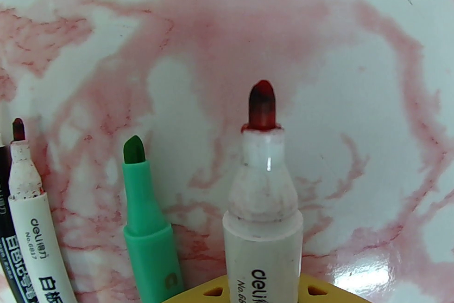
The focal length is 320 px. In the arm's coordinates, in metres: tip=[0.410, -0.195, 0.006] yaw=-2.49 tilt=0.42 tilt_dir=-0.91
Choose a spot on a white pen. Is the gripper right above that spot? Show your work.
White pen: pixel (28, 201)
Going straight down, the gripper lands at: (247, 277)
Error right in the image ≈ -0.071 m
Error up in the image ≈ 0.024 m
Image right, in the arm's axes = (cos(yaw), sin(yaw)) = (cos(-2.49), sin(-2.49)) = (-0.795, -0.606)
Image up, in the arm's axes = (-sin(yaw), cos(yaw)) = (0.606, -0.795)
Move = error right × image right + error up × image up = -0.071 × (-0.795, -0.606) + 0.024 × (0.606, -0.795) = (0.071, 0.024) m
New position = tip + move = (0.410, -0.195) + (0.071, 0.024) = (0.481, -0.171) m
Distance to move = √(0.071² + 0.024²) = 0.075 m
Lined up (within 0.02 m)? 0.075 ≥ 0.02, so no
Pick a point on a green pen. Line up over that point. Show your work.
Green pen: pixel (149, 237)
Going straight down, the gripper lands at: (247, 277)
Error right in the image ≈ -0.026 m
Error up in the image ≈ 0.019 m
Image right, in the arm's axes = (cos(yaw), sin(yaw)) = (cos(-2.49), sin(-2.49)) = (-0.795, -0.606)
Image up, in the arm's axes = (-sin(yaw), cos(yaw)) = (0.606, -0.795)
Move = error right × image right + error up × image up = -0.026 × (-0.795, -0.606) + 0.019 × (0.606, -0.795) = (0.032, 0.001) m
New position = tip + move = (0.410, -0.195) + (0.032, 0.001) = (0.442, -0.194) m
Distance to move = √(0.032² + 0.001²) = 0.032 m
Lined up before the move (within 0.02 m)? 0.032 ≥ 0.02, so no
